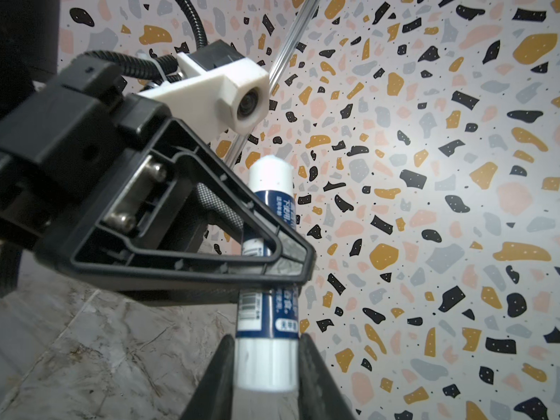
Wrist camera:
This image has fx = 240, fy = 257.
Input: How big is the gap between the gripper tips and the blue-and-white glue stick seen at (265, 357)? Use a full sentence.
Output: From the end effector fingertips to the blue-and-white glue stick seen at (265, 357) it is 0.013 metres.
